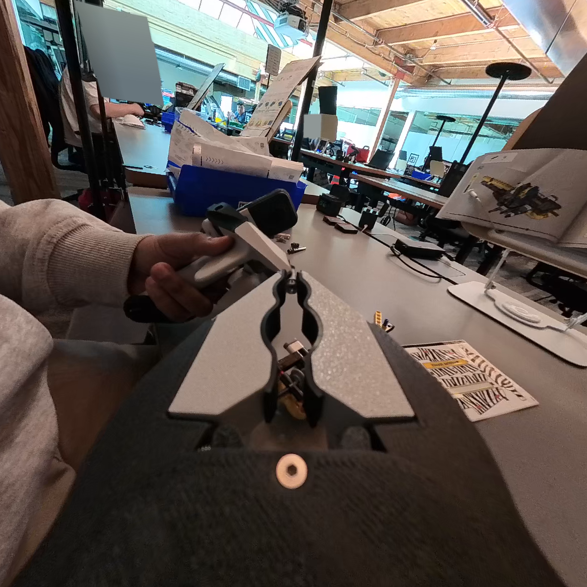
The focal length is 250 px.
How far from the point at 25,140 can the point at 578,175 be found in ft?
6.80

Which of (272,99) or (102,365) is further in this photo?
(272,99)

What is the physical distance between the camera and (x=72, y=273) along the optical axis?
23.8cm

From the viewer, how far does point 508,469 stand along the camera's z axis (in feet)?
0.70

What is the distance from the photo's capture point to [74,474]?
0.19m

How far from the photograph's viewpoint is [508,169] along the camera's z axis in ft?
1.36

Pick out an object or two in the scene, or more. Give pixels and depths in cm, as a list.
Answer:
- grey table (367, 287): 45.1 cm
- open instruction booklet (521, 195): 39.3 cm
- striped sticker sheet (465, 379): 30.0 cm

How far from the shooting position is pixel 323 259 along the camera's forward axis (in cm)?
51.5

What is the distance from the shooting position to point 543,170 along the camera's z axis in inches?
14.96

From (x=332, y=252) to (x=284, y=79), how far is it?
1.21 m

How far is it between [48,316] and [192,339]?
1.45m

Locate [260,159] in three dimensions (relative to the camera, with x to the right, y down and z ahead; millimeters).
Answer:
(-69, -278, 530)

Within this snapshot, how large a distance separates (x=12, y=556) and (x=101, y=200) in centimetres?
85.3

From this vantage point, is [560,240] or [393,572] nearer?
[393,572]

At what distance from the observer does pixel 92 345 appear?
0.943ft

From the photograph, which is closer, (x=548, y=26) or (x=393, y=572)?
(x=393, y=572)

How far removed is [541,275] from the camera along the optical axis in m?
1.91

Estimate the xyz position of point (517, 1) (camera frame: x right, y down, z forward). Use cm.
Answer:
(224.4, -293.6, 259.3)
